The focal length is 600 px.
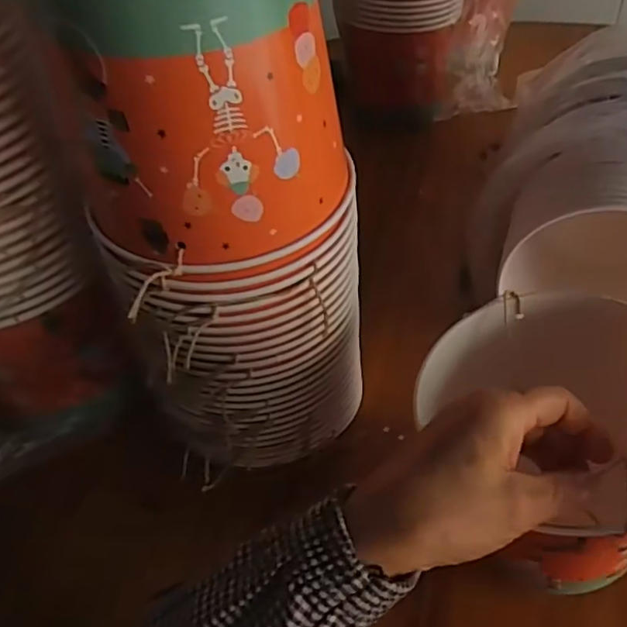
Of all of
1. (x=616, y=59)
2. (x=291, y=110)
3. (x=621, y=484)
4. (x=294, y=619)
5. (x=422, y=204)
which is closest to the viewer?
(x=294, y=619)

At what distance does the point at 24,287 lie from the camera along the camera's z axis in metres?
0.412

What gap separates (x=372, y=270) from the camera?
0.643 meters

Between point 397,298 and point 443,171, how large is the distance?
0.782 feet

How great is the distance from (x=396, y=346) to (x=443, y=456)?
32.3 centimetres

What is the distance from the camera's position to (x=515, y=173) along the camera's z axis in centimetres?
51.7

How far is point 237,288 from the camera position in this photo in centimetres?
35.1

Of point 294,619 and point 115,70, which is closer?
point 294,619

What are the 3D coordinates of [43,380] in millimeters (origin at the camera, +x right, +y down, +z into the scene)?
(-200, 51, 475)

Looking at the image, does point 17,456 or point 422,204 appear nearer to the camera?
point 17,456

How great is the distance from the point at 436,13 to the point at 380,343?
451mm

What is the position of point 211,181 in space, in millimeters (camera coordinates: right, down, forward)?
(-48, -63, 304)

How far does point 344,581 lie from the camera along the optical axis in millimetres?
225

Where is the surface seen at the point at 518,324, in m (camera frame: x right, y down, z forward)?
(0.131, 0.007, 0.374)

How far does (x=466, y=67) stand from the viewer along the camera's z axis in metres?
0.827

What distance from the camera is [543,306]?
0.375 m

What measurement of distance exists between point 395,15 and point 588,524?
26.42 inches

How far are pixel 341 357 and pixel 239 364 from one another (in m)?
0.087

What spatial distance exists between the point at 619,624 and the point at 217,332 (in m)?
0.314

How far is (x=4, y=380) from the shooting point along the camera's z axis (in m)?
0.465

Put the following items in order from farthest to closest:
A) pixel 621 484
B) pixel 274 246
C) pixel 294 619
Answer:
pixel 274 246
pixel 621 484
pixel 294 619

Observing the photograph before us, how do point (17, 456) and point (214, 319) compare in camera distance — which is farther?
point (17, 456)

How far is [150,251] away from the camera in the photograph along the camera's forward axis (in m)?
0.338
